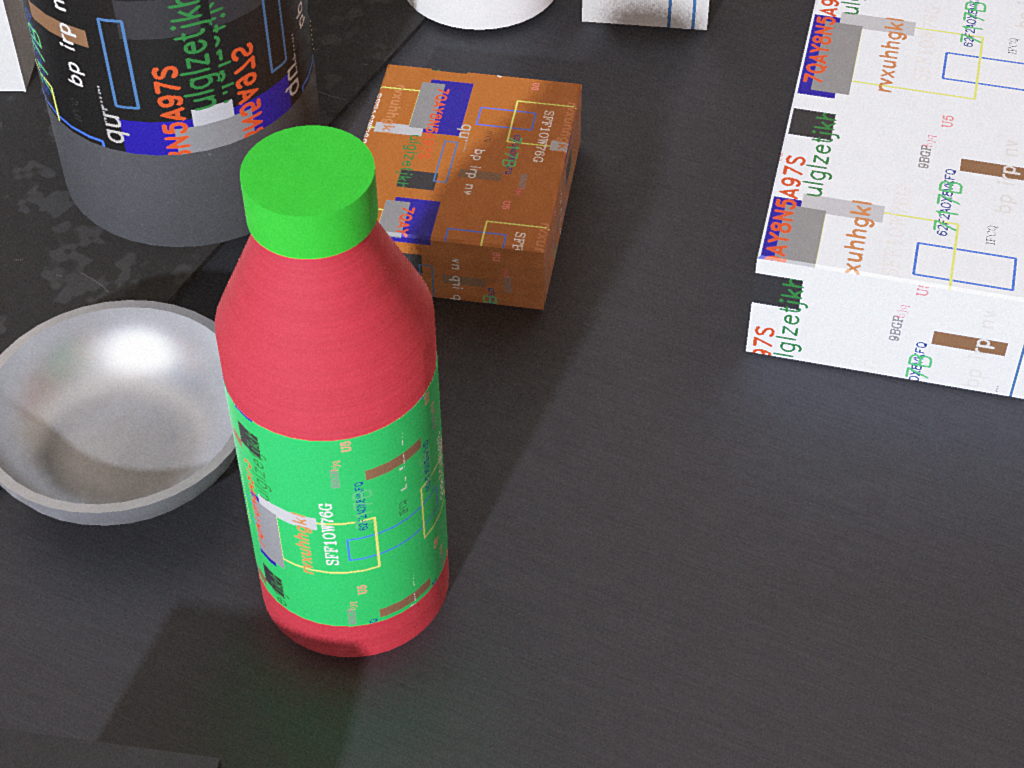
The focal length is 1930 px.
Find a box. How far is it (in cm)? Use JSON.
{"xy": [475, 178], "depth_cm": 61.5}
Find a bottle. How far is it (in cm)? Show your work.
Position in the image: (334, 401)
Edges: (228, 408), (437, 373)
Size in pixels = √((437 − 228)² + (408 − 373)²) = 212 px
Physical size ≈ 5.1 cm
Depth = focal length × physical size ÷ size in pixels = 1930 × 5.1 ÷ 212 = 46.4 cm
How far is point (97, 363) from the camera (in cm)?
58.5
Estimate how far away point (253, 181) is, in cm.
42.7
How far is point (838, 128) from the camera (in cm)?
60.7
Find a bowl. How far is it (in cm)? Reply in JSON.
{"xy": [114, 413], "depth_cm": 57.9}
